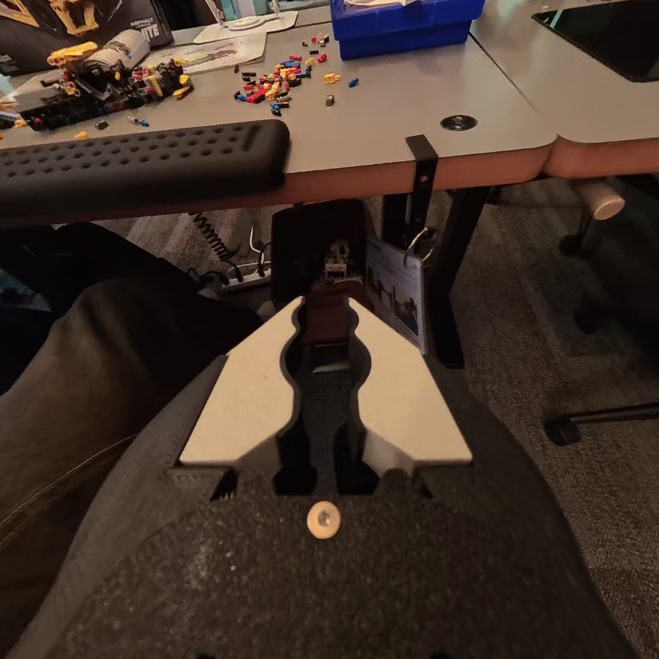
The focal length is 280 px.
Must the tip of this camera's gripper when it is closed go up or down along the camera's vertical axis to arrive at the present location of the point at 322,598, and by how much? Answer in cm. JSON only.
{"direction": "down", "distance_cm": 5.5}

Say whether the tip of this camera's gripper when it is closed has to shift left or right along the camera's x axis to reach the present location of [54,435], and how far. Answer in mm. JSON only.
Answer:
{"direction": "left", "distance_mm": 231}

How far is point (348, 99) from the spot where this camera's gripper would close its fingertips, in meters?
0.337

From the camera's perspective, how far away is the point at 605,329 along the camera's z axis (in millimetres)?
871

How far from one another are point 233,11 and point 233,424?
445.6 cm

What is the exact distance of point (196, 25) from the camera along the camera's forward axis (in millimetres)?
1455

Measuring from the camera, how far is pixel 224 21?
0.667m

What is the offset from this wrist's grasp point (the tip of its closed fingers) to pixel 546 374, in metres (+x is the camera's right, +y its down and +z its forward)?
(0.643, 0.150, 0.665)

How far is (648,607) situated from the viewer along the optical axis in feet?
1.800

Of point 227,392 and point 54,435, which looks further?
point 54,435

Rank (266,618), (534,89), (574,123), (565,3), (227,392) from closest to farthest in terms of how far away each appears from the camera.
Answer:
1. (266,618)
2. (227,392)
3. (574,123)
4. (534,89)
5. (565,3)

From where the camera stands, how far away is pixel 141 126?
37.9 cm

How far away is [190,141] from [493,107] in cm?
31.8

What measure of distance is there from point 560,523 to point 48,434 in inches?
13.24

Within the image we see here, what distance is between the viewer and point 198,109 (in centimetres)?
38.7

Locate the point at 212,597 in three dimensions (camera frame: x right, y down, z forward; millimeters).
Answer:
(-17, 40, 41)

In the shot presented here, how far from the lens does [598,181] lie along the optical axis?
0.991ft

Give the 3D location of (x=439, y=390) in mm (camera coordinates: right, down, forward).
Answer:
(32, 18, 81)

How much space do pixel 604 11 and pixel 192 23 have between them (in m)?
1.902

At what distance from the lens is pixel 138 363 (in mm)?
292

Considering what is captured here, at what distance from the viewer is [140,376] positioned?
0.287m

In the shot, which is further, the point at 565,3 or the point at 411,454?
the point at 565,3

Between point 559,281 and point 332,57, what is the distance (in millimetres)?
1020

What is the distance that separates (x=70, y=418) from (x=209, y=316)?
0.185 metres

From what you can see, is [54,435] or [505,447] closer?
[505,447]

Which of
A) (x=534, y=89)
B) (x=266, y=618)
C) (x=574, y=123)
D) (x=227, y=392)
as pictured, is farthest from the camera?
(x=534, y=89)

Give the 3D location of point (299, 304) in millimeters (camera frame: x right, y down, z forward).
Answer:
(-13, -11, 123)
